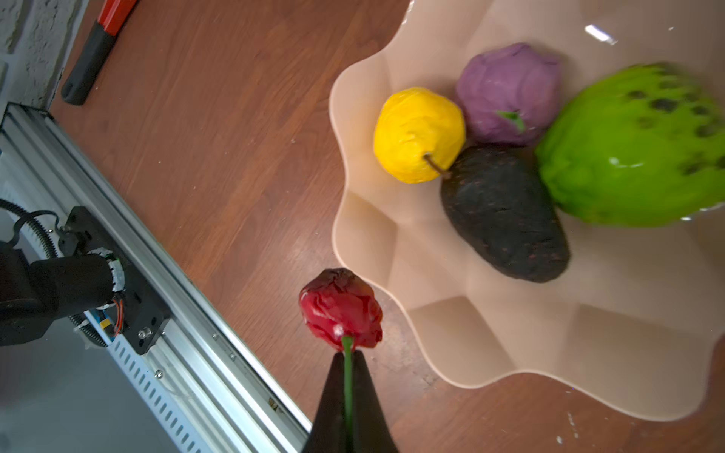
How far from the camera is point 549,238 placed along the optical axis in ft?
0.468

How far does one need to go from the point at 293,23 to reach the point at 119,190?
0.284m

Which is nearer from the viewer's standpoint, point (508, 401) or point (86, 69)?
point (508, 401)

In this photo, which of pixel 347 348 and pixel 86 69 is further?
pixel 86 69

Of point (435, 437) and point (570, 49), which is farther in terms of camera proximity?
point (435, 437)

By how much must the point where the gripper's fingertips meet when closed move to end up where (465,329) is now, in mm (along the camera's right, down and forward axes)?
(69, 11, 64)

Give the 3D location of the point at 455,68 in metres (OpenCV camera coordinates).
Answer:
(0.075, -0.106, 0.186)

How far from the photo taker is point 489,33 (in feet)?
0.559

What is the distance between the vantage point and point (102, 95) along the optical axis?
316 mm

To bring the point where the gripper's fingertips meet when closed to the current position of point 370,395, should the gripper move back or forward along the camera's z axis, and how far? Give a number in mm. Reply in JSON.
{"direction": "back", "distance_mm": 23}

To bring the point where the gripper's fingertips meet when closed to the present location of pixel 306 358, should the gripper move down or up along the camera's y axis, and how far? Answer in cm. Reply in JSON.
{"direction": "down", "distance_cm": 7.5}

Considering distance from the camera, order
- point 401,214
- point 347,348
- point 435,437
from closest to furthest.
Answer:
point 347,348, point 401,214, point 435,437

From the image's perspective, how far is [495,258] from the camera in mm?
155

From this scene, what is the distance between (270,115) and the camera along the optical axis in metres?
0.252

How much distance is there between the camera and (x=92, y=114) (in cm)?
32.3

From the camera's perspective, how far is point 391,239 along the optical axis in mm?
181

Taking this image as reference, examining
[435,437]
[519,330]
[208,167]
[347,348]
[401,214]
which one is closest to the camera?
[347,348]

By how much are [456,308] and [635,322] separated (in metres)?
0.093

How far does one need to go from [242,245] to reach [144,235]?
0.465ft

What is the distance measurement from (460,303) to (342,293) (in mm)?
108

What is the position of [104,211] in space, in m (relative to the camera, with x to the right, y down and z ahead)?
(-0.316, -0.015, 0.321)

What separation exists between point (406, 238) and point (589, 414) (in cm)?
18.1

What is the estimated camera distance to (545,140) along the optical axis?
146 mm

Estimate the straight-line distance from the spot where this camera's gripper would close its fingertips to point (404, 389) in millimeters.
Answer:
164

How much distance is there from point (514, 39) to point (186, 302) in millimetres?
385

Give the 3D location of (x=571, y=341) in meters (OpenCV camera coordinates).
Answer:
(0.125, 0.063, 0.145)

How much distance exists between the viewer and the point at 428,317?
160 mm
